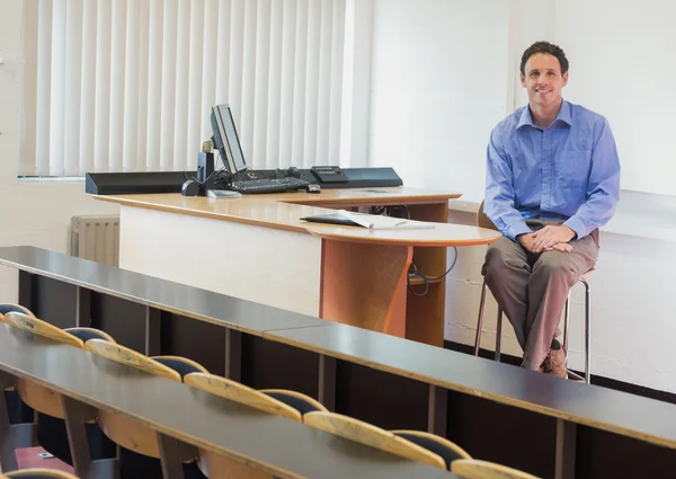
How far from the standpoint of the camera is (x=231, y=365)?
2830 millimetres

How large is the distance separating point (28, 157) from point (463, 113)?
7.45 ft

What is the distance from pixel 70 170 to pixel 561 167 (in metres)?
2.44

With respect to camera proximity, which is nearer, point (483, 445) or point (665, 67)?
point (483, 445)

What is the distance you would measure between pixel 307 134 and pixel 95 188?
1.86 metres

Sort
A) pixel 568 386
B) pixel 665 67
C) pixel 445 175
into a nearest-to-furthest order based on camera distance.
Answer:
pixel 568 386 → pixel 665 67 → pixel 445 175

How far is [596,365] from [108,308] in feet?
8.34

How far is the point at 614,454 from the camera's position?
198 centimetres

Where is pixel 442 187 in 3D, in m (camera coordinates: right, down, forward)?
(0.58, -0.29, 5.71)

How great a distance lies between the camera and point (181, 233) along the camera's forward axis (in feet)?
13.9

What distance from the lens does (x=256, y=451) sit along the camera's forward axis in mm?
1667

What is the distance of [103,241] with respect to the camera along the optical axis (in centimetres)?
519

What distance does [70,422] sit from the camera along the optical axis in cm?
219

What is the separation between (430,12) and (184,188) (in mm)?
1936

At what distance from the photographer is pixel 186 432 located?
1759 mm

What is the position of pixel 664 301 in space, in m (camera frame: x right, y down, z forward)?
(1.49, 0.28, 4.71)

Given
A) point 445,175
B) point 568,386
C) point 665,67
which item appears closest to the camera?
point 568,386

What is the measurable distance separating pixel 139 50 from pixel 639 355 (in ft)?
9.61

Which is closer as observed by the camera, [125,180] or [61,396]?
[61,396]

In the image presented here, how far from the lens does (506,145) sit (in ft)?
14.8

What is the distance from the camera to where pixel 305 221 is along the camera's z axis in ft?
12.5

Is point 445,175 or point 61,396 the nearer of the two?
point 61,396

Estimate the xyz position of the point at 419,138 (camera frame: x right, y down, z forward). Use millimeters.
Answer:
(463, -575, 5863)
